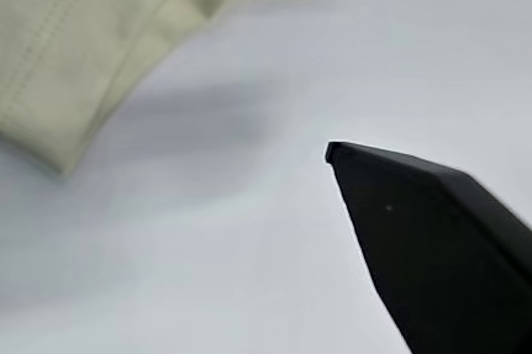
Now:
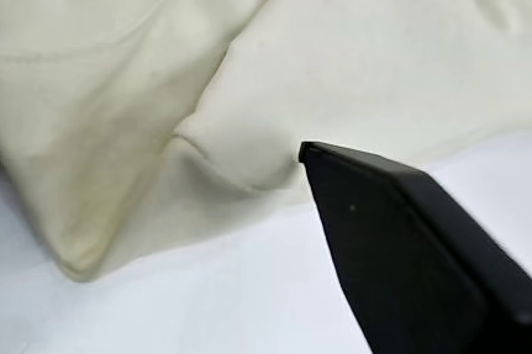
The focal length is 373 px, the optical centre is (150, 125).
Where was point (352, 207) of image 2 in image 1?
on the gripper
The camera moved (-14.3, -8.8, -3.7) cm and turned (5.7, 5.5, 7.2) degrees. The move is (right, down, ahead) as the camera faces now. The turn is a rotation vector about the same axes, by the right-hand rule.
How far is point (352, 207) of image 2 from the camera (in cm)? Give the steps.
Match in image 1: it moves with the camera, so can't triangulate
Depth ≈ 7.5 cm
